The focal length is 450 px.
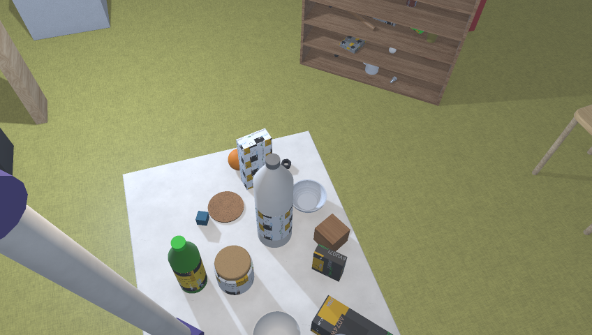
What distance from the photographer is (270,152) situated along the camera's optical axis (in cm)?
116.3

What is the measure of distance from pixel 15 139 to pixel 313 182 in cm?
199.4

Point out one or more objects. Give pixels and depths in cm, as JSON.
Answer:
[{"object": "cube", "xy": [331, 233], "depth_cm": 109.9}, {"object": "bottle", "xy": [274, 202], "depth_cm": 96.6}, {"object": "box", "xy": [329, 262], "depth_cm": 103.7}, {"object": "coaster", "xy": [225, 206], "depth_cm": 120.2}]

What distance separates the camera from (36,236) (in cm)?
39.1

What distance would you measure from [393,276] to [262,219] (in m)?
1.19

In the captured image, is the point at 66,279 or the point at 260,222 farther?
the point at 260,222

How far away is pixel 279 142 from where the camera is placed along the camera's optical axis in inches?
52.80

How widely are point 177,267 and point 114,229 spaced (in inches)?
52.84

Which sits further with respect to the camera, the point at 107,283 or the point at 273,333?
the point at 273,333

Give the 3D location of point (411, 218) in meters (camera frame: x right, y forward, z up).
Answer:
(0.566, 2.222, -0.248)

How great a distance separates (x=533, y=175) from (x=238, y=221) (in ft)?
6.08

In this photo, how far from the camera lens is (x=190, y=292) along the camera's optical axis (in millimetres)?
1061

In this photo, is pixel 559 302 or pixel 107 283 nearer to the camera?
pixel 107 283

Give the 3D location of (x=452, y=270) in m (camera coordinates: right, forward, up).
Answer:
(0.710, 2.065, -0.469)

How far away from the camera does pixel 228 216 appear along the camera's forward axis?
3.887 feet

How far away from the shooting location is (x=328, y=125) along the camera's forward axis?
2565 millimetres

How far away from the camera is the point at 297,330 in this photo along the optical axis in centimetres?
100.2

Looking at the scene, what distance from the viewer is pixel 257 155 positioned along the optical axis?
1143 millimetres
